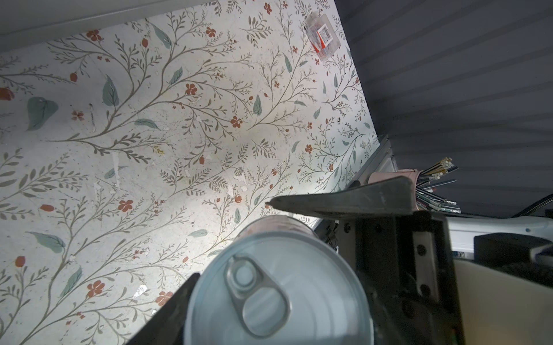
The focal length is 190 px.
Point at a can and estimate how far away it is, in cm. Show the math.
Pixel: (279, 290)
Edges: (198, 280), (358, 280)
Apparent size = 358 − 198 = 160 px
Real size ≈ 6.4 cm
Distance from the camera = focal length × real size / apparent size = 190 × 6.4 / 160 = 7.6 cm
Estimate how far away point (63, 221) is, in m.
0.201
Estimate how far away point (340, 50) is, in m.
0.465
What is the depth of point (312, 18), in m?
0.412
